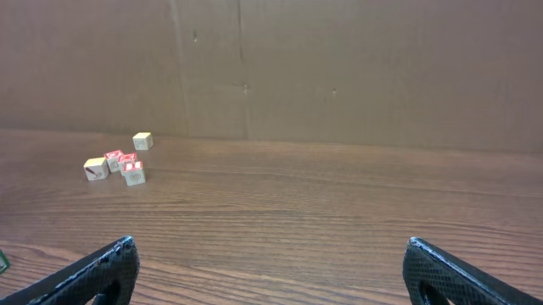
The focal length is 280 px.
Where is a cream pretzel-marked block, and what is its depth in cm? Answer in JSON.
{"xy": [134, 174], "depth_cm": 48.0}
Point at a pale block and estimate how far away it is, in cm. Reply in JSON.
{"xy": [129, 158], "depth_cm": 51.2}
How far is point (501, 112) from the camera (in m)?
0.531
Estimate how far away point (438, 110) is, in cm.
55.1
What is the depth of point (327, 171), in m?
0.512
